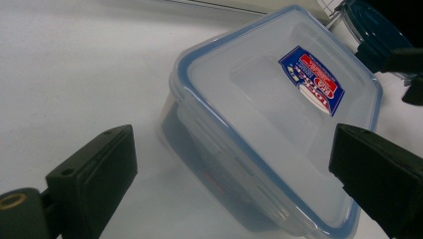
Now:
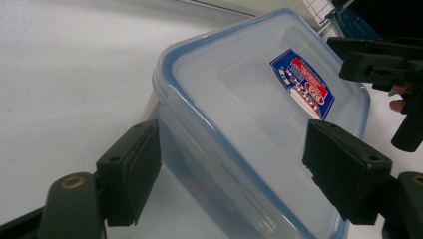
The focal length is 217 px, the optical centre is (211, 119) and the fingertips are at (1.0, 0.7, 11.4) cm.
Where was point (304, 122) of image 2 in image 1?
[314, 118]
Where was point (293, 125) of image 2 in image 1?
[303, 120]
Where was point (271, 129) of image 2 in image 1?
[282, 125]
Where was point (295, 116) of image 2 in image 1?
[305, 111]
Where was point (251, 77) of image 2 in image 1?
[261, 76]
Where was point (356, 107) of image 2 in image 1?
[367, 99]
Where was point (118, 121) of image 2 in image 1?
[138, 122]
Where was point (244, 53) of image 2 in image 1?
[254, 53]
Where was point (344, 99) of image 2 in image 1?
[355, 92]
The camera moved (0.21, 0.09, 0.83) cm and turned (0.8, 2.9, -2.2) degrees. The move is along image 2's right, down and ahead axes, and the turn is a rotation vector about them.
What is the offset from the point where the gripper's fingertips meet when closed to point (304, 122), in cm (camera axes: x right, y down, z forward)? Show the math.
In image 1: (314, 118)
Lens distortion: small
Corrected for the turn = (314, 118) rotated by (-0.8, -2.9, 2.2) degrees = (301, 125)
Shift in x = 301 − 304 = -3 px, too small to triangulate
Depth by eye ≈ 13.4 cm
Right of the camera = (x − centre x) × depth ÷ focal length = (304 − 211) × 13.4 ÷ 217 = 5.7 cm
Down from the camera = (y − centre y) × depth ÷ focal length = (122 − 119) × 13.4 ÷ 217 = 0.2 cm
Offset = (right, down, depth) − fingertips = (5.7, 0.2, 13.4) − (1.0, 0.7, 11.4) = (4.7, -0.5, 2.0) cm
Between the fingers? no
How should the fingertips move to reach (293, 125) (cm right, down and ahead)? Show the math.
In image 1: (303, 120)
Lens distortion: small
Corrected for the turn = (303, 120) rotated by (-0.8, -2.9, 2.2) degrees = (290, 126)
Shift in x = 290 − 293 = -3 px, too small to triangulate
Depth by eye ≈ 12.8 cm
Right of the camera = (x − centre x) × depth ÷ focal length = (293 − 211) × 12.8 ÷ 217 = 4.8 cm
Down from the camera = (y − centre y) × depth ÷ focal length = (125 − 119) × 12.8 ÷ 217 = 0.4 cm
Offset = (right, down, depth) − fingertips = (4.8, 0.4, 12.8) − (1.0, 0.7, 11.4) = (3.8, -0.3, 1.4) cm
Between the fingers? maybe
